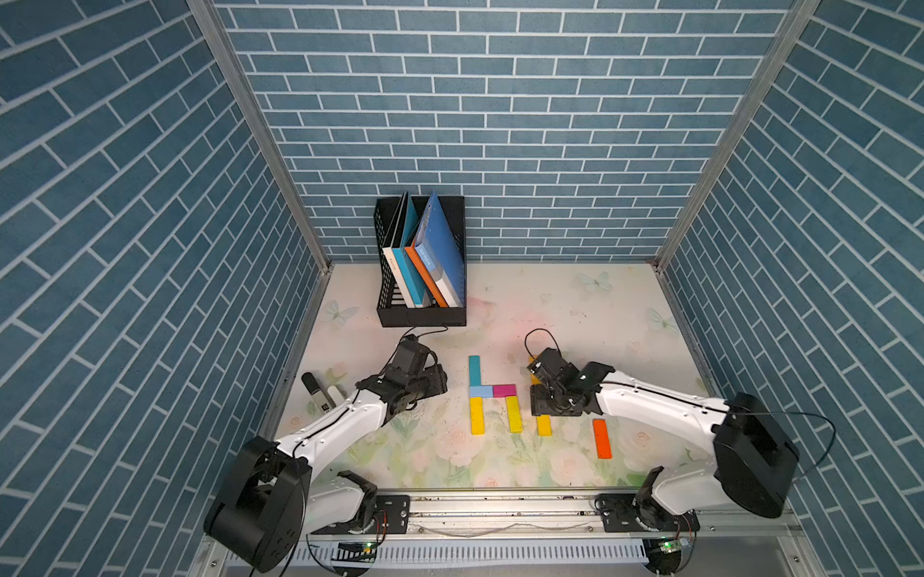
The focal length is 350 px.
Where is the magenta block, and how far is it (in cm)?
(498, 391), 91.9 cm
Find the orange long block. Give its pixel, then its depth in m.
(604, 451), 0.838 m
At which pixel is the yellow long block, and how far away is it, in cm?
(477, 409), 89.8 cm
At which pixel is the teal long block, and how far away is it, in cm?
(475, 368), 98.1 cm
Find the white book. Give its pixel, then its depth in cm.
(399, 275), 91.1 cm
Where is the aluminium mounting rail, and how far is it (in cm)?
(525, 511), 76.9 cm
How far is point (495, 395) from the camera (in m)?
0.913
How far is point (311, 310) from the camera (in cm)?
116.7
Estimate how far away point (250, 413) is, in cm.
87.5
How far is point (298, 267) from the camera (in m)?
1.118
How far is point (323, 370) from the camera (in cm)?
97.6
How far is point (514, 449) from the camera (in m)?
0.847
